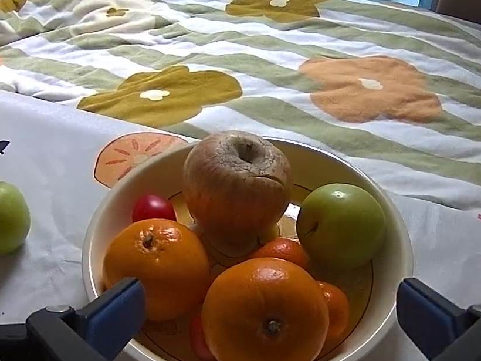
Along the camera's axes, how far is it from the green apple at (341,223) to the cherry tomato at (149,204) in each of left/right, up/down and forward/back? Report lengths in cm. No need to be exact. Left by 12 cm; up by 1 cm; forward by 3 cm
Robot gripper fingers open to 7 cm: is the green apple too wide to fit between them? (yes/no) No
